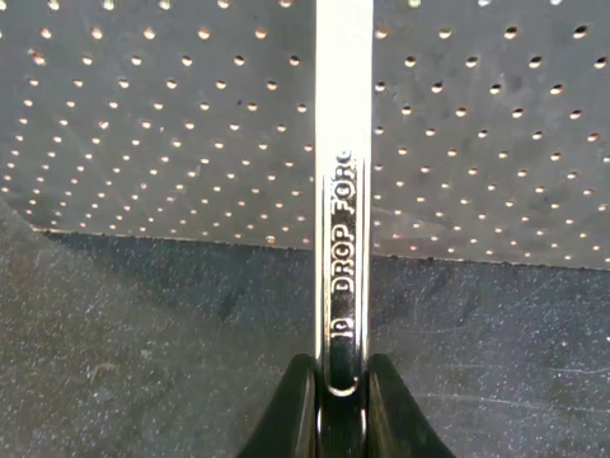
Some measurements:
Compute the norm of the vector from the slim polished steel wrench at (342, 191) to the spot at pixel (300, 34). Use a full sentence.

A straight line from the slim polished steel wrench at (342, 191) to the spot at pixel (300, 34) would be 13.0 centimeters long.

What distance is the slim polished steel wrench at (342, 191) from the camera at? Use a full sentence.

Along the camera's viewing axis, the slim polished steel wrench at (342, 191) is 7.5 centimeters out.

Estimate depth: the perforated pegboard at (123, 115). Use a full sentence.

The depth of the perforated pegboard at (123, 115) is 23.7 centimeters.

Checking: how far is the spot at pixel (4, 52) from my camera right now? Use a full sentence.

The range from the camera to the spot at pixel (4, 52) is 21.7 centimeters.

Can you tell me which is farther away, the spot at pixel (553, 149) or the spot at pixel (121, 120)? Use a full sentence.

Ranking the spot at pixel (553, 149) and the spot at pixel (121, 120) by depth, the farther comes out as the spot at pixel (121, 120).

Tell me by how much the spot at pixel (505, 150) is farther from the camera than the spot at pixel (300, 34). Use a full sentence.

The camera's distance to the spot at pixel (505, 150) is greater than its distance to the spot at pixel (300, 34) by 2.9 centimeters.

